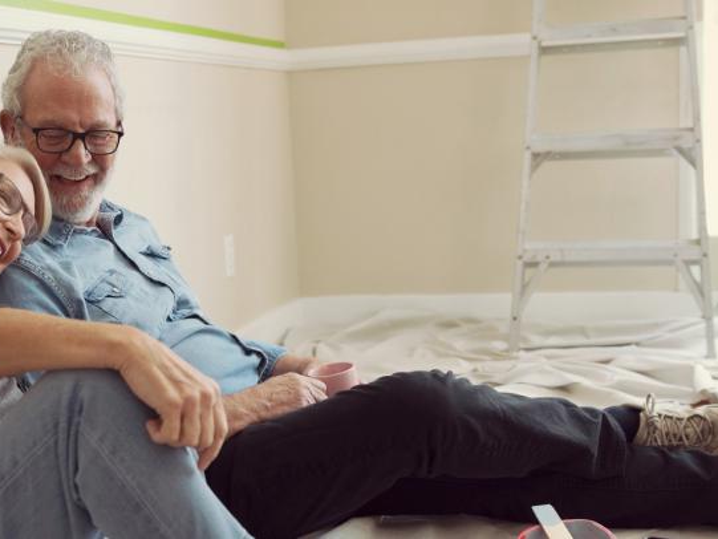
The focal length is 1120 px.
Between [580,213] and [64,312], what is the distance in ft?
8.14

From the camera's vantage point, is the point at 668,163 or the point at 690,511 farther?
the point at 668,163

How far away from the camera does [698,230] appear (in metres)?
3.46

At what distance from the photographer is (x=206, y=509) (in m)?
1.17

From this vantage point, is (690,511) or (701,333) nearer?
(690,511)

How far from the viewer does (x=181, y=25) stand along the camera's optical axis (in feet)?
9.37

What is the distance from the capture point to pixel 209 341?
1942mm

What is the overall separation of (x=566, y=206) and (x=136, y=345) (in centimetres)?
286

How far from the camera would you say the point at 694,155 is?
3361mm

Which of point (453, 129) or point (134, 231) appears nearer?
point (134, 231)

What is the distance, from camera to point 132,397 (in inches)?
45.0

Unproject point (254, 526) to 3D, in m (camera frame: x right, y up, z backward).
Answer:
(-0.14, -0.35, -1.53)

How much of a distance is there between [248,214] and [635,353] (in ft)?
4.01

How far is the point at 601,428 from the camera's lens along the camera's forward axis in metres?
1.71

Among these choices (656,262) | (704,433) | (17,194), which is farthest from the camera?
(656,262)

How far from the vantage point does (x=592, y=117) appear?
3740 mm

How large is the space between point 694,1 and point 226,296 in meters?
1.82

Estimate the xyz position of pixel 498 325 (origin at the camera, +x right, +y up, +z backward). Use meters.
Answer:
(0.45, -0.19, -3.71)

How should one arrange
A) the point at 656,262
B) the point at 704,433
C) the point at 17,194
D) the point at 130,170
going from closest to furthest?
the point at 17,194, the point at 704,433, the point at 130,170, the point at 656,262

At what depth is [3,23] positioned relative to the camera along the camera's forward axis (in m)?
1.94

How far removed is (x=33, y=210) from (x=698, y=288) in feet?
7.48

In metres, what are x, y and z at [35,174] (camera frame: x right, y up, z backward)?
(-0.47, 0.14, -1.58)

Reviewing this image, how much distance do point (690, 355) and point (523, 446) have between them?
5.70 feet
